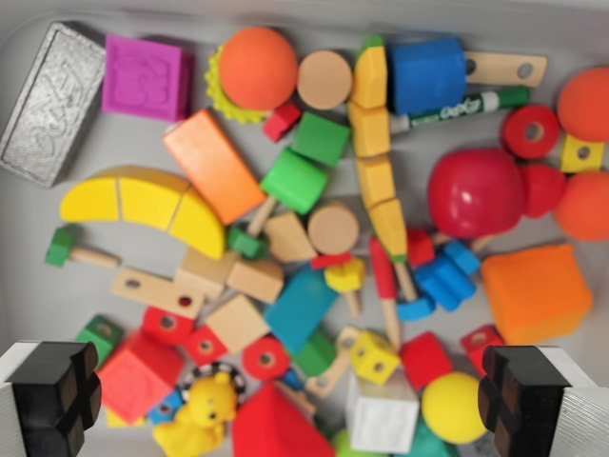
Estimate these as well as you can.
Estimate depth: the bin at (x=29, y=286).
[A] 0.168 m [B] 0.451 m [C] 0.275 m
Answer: B
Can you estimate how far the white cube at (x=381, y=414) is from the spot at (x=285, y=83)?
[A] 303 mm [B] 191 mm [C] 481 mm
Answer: A
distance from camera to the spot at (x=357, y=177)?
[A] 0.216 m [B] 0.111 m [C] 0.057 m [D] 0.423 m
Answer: D
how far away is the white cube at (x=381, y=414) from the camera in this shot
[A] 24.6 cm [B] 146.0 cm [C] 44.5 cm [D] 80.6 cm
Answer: C
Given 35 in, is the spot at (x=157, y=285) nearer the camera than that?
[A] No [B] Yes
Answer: B
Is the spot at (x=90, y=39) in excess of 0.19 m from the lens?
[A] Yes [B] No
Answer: A
